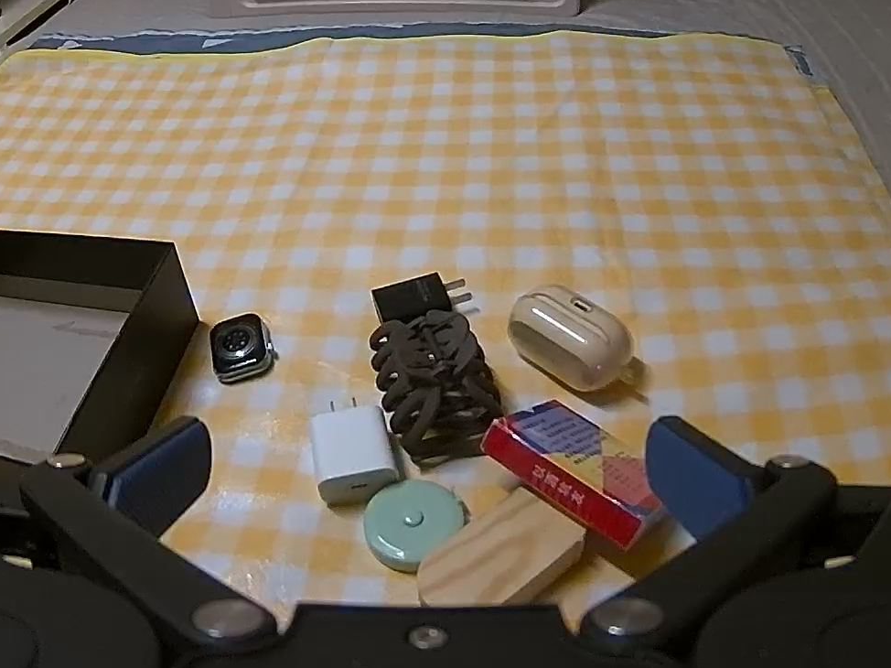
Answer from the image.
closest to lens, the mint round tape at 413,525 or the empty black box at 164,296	The mint round tape.
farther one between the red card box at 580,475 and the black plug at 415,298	The black plug.
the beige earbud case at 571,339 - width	48 mm.
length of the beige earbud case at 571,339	75 mm.
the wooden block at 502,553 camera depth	291 mm.
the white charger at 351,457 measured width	44 mm.
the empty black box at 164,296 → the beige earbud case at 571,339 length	245 mm.
